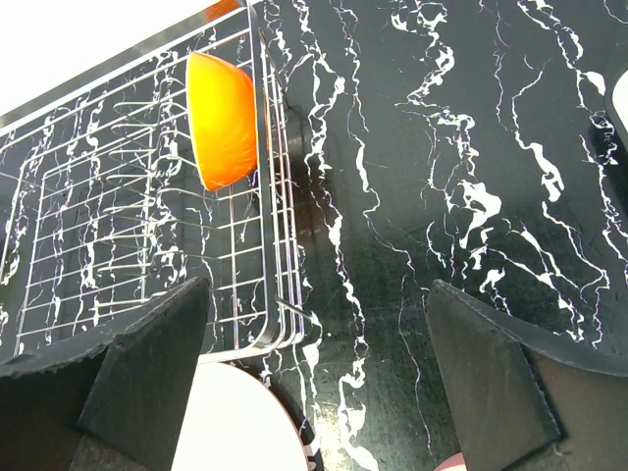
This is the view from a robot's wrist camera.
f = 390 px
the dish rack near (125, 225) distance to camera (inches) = 18.3
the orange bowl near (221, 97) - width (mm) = 51
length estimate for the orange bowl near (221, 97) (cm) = 10.1
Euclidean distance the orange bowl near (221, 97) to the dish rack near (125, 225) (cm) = 25.5
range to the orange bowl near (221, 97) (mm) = 291
